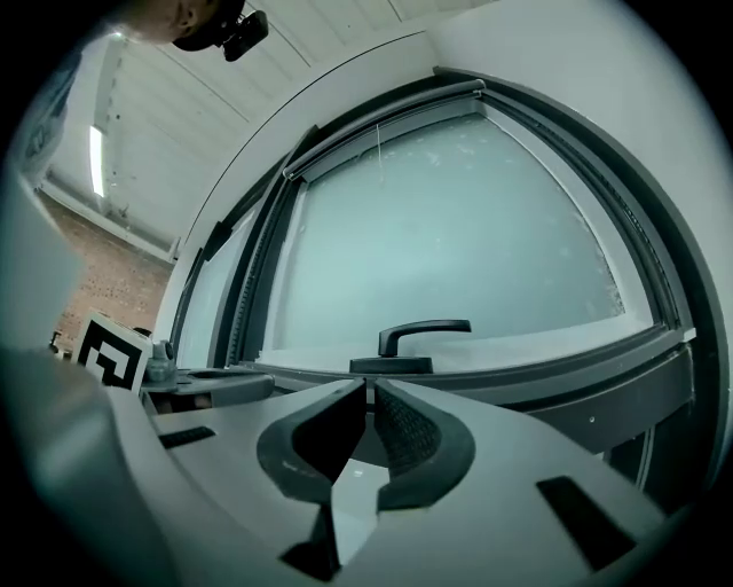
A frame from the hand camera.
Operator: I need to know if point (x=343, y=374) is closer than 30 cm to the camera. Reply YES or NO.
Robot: YES
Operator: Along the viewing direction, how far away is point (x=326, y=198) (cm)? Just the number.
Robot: 54.0
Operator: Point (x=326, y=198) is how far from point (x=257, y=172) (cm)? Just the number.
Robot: 138.1
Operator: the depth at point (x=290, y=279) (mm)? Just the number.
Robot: 471
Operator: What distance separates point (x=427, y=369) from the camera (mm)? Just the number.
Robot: 193
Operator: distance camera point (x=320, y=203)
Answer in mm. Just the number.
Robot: 551
